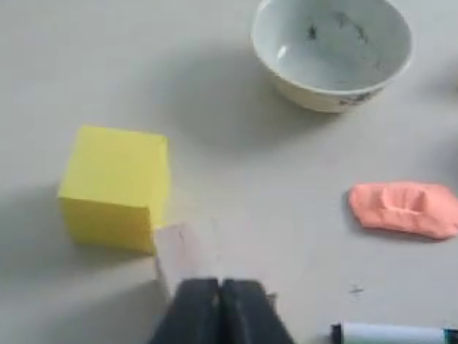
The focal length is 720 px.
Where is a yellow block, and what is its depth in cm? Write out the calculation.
Position in the image: (113, 192)
Opposite edges: (106, 244), (121, 131)
Size in pixels = sqrt((121 - 106)**2 + (244 - 131)**2) = 114 px
True size ~ 7.8 cm
Distance from the camera = focal length * true size / size in pixels = 720 * 7.8 / 114 = 49.3 cm
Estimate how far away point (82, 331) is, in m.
0.464
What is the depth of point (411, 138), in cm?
56.4
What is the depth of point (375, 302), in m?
0.480
